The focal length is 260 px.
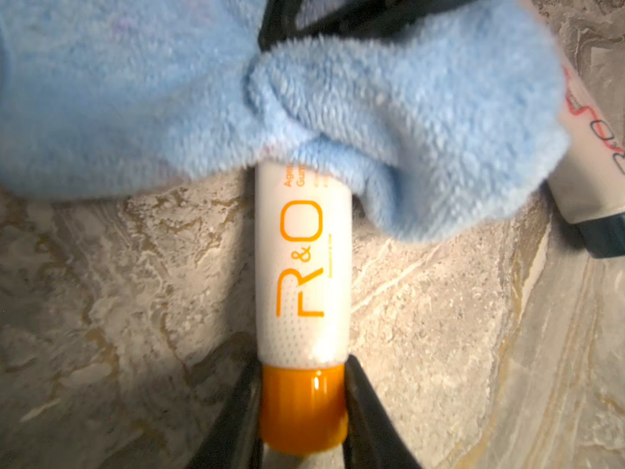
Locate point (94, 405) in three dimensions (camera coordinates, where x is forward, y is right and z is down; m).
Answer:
(0.089, -0.074, 0.054)

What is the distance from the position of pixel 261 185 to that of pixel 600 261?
0.196m

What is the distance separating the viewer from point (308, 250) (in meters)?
0.084

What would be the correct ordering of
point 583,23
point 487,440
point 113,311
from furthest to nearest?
1. point 583,23
2. point 487,440
3. point 113,311

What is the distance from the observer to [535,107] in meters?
0.066

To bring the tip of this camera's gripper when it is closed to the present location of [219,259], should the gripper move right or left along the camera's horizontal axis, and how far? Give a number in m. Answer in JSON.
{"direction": "left", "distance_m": 0.036}

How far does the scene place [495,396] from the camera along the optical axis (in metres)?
0.125

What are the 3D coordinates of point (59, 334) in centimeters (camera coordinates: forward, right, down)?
(8.9, -8.7, 3.2)

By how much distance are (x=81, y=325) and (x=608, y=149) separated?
238mm

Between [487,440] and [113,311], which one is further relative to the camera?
[487,440]

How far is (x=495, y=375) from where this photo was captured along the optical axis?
12.6cm

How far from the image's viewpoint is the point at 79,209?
0.314ft

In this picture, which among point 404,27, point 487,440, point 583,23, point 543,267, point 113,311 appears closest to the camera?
point 404,27

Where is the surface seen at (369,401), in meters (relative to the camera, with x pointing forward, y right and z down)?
(0.073, 0.015, 0.042)

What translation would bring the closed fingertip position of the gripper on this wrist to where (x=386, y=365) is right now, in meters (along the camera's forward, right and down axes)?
(0.017, 0.033, 0.005)

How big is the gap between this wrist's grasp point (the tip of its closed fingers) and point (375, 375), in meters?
0.033

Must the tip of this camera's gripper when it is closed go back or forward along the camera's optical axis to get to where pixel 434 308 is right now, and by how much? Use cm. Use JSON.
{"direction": "forward", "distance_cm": 2.7}

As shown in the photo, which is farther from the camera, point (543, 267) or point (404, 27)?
point (543, 267)

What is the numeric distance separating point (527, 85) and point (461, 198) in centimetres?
3.1

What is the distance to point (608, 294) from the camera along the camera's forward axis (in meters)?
0.151

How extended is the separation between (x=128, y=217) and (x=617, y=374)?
0.816ft

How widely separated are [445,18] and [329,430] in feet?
0.368

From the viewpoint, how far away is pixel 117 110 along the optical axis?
88 millimetres

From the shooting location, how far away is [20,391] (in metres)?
0.085

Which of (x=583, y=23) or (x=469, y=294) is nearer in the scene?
(x=469, y=294)

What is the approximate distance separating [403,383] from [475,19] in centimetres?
12.2

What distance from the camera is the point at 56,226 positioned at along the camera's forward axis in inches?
3.67
